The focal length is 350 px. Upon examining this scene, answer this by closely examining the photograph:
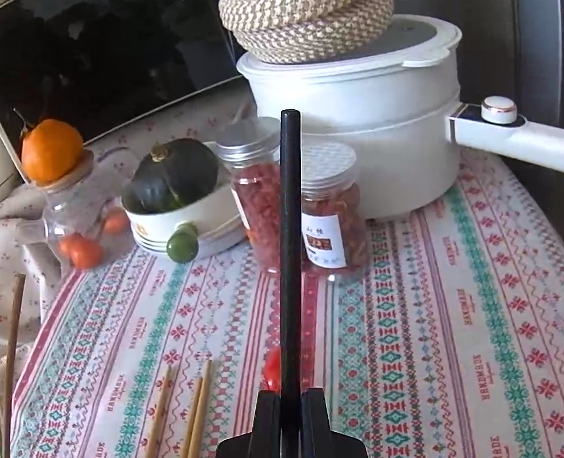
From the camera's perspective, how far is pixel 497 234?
1.282 ft

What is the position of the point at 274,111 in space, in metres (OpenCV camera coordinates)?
(-0.008, -0.115, 0.400)

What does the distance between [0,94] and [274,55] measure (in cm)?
38.1

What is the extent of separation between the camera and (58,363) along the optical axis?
0.386 meters

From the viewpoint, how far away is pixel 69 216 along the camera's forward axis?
18.94 inches

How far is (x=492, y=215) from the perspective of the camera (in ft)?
1.363

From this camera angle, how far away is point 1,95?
17.88 inches

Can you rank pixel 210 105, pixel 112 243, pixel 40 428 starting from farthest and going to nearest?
pixel 210 105 → pixel 112 243 → pixel 40 428

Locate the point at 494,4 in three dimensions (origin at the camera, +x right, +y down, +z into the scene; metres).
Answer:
(0.270, -0.304, 0.439)

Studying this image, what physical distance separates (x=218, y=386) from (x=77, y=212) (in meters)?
0.301

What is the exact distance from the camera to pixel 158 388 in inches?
13.24

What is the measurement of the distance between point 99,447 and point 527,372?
13.99 inches

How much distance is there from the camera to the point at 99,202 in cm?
50.0

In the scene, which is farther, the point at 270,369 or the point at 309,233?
the point at 309,233

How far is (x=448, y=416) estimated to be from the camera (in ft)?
0.840

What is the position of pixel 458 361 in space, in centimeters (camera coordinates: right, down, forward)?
(13.7, 9.9, 29.0)

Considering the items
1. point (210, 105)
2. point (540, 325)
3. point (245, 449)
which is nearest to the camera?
point (245, 449)

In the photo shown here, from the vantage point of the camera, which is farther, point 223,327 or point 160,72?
point 160,72

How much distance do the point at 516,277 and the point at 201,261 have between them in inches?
13.08

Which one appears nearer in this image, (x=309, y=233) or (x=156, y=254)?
(x=309, y=233)

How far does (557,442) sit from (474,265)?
0.188 metres

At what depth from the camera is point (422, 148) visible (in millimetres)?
389

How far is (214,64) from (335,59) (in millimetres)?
281
